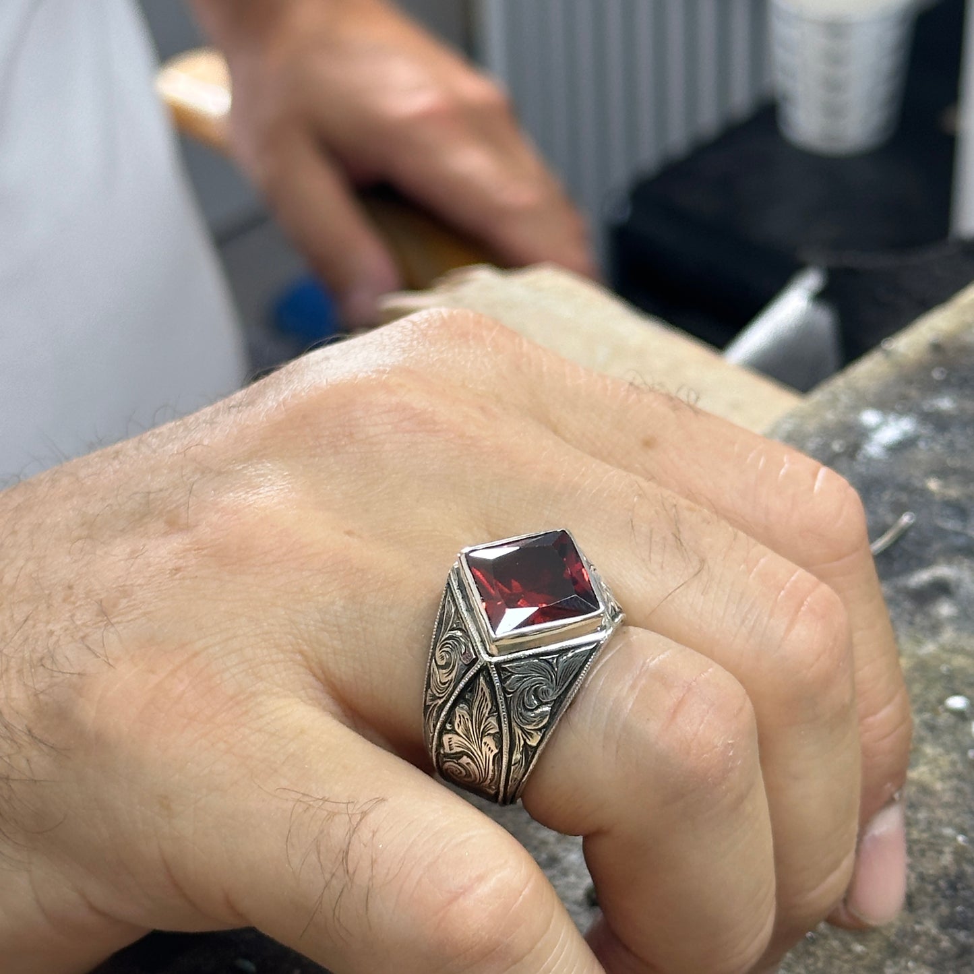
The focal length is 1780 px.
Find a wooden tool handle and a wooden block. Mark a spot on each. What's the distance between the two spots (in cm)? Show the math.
Wooden tool handle: at (384, 205), depth ≈ 57.7 cm
Wooden block: at (606, 339), depth ≈ 44.6 cm
Difference across the image ≈ 8.3 cm
Depth difference = 57.7 - 44.6 = 13.1 cm
Straight-line distance = √(difference across the image² + depth difference²) = √(8.3² + 13.1²) = 15.5 cm
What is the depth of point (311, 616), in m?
0.327
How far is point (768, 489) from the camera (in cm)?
35.3
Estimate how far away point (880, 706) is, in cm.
34.5
